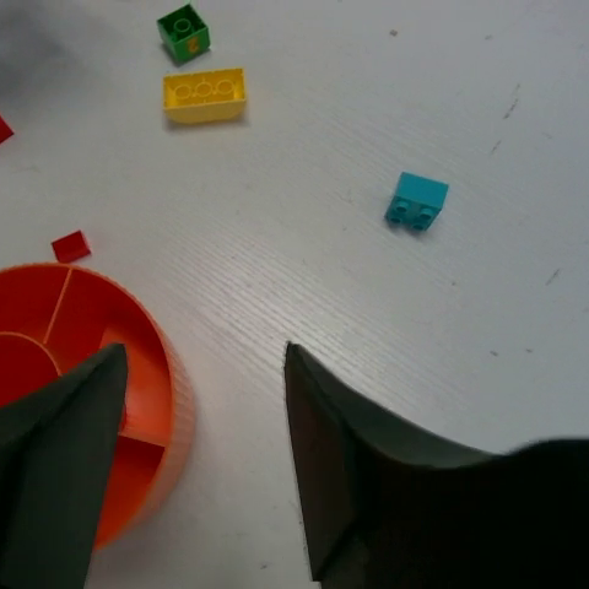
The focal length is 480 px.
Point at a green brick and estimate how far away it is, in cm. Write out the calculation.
Position in the image: (182, 30)
Edge pixels: (165, 45), (203, 23)
Apparent span = sqrt((203 - 165)^2 + (45 - 23)^2) = 44 px
Real span: about 3.5 cm
Distance from the camera = focal length * real span / apparent span = 480 * 3.5 / 44 = 38.2 cm
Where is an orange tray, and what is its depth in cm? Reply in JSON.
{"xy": [32, 303], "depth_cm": 27.3}
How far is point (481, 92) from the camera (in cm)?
36.3
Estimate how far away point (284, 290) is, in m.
0.332
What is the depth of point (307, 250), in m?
0.339
